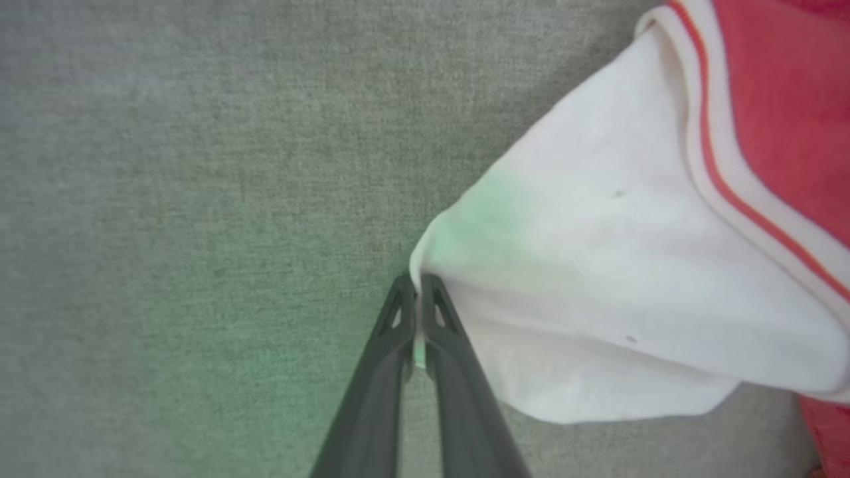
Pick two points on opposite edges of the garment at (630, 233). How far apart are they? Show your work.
Actual size ≈ 12.1 cm
Edges: (630, 46), (630, 418)
Apparent size = 418 − 46 = 372 px
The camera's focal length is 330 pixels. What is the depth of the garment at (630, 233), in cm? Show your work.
Distance from the camera = focal length × actual size ÷ apparent size = 330 × 12.1 ÷ 372 = 10.7 cm
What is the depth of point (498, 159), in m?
0.091
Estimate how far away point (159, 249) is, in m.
0.088
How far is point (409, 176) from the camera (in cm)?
9.0
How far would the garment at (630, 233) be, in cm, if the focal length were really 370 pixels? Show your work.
Distance from the camera = focal length × actual size ÷ apparent size = 370 × 12.1 ÷ 372 = 12.0 cm
